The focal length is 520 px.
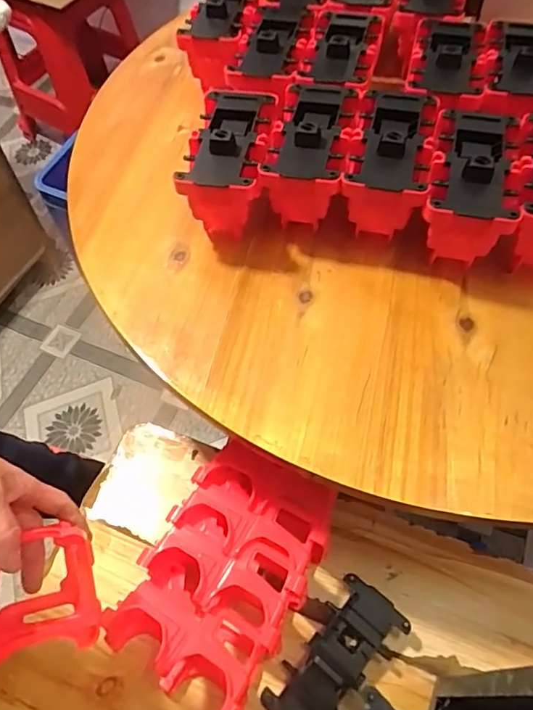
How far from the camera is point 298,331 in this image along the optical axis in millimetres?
506

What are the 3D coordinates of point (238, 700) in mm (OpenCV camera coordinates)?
(-24, 286, 426)

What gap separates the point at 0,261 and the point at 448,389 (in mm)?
1142

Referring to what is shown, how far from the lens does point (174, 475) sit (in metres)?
0.612

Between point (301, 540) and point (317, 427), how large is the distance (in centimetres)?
13.2

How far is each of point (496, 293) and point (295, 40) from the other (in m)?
0.375

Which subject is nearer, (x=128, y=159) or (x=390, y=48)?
(x=128, y=159)

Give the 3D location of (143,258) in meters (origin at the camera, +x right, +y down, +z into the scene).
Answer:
(-0.134, -0.105, 0.563)

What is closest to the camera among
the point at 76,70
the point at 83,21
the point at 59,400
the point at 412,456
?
the point at 412,456

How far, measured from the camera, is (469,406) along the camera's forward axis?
463 millimetres

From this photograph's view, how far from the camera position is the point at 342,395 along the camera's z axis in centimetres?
46.4

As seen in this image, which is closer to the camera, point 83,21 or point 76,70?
point 76,70

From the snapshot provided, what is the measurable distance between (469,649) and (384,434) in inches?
9.88

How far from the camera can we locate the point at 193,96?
709 millimetres

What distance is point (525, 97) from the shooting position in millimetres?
550

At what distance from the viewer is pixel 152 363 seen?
49.2 cm

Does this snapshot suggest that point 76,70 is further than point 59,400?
Yes

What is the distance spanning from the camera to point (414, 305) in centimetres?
51.8

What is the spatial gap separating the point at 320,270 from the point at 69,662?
469 millimetres

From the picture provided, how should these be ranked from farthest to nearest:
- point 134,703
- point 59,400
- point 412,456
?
point 59,400
point 134,703
point 412,456

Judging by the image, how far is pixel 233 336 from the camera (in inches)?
19.99

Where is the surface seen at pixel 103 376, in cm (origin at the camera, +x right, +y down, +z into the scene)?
(-41.0, 5.3, 129.4)

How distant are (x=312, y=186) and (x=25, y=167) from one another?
4.924 ft
